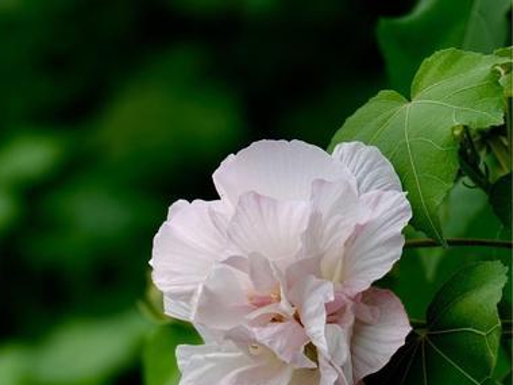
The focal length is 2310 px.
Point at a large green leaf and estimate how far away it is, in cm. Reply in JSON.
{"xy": [429, 126], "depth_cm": 71.2}
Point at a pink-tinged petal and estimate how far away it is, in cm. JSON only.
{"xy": [276, 170], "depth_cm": 69.1}
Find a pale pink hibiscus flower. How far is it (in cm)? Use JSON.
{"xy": [286, 305], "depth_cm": 68.0}
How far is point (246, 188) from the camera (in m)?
0.694
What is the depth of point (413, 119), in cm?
72.1
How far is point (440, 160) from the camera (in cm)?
70.3
